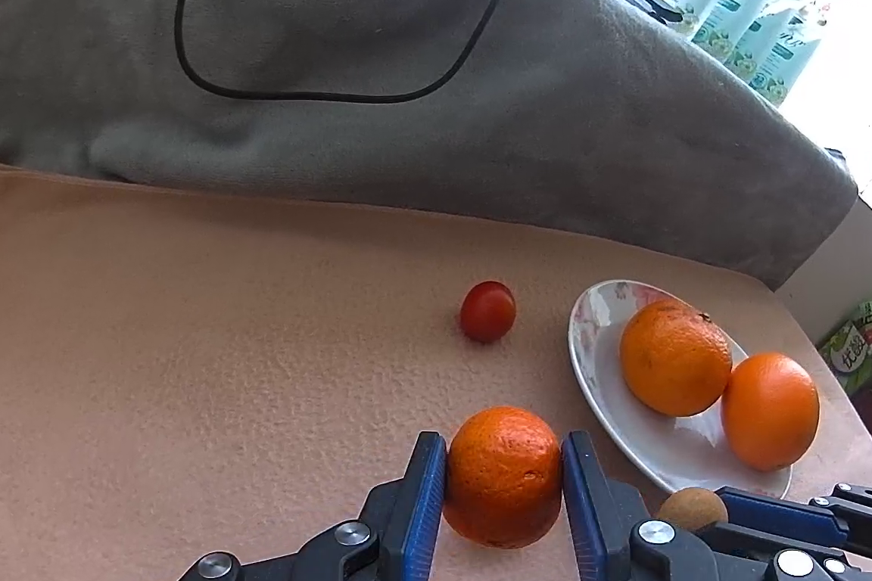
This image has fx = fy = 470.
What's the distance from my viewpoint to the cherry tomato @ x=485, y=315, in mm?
244 mm
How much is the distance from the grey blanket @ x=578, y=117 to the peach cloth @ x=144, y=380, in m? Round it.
0.27 m
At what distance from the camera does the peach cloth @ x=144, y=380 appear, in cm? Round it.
15 cm
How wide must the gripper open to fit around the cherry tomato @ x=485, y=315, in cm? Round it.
3 cm
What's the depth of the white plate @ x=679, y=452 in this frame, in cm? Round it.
25 cm
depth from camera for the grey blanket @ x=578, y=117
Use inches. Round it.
10 in
